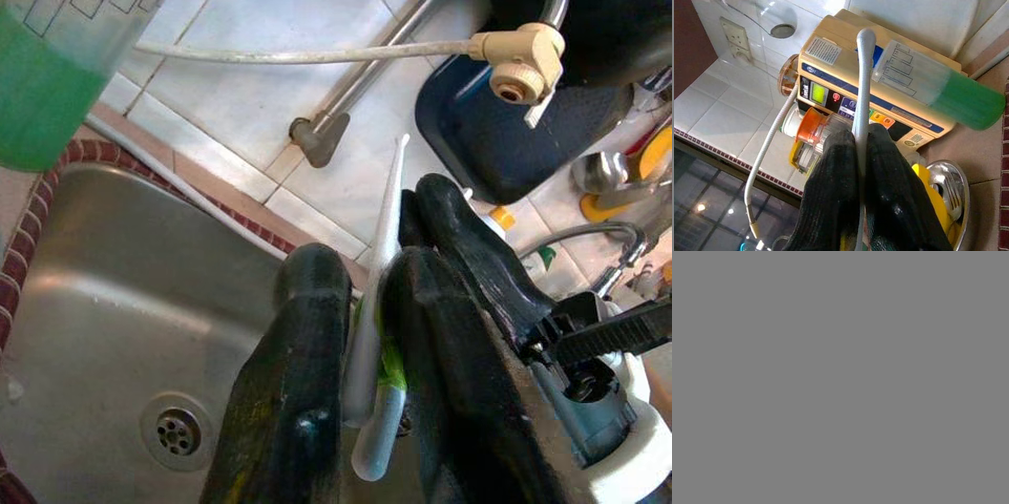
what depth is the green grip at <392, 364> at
9.2 centimetres
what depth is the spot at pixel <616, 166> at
66.0 centimetres
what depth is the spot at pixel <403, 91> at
53.0 centimetres
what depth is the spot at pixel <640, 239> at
60.6 centimetres
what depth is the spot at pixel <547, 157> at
60.2 centimetres
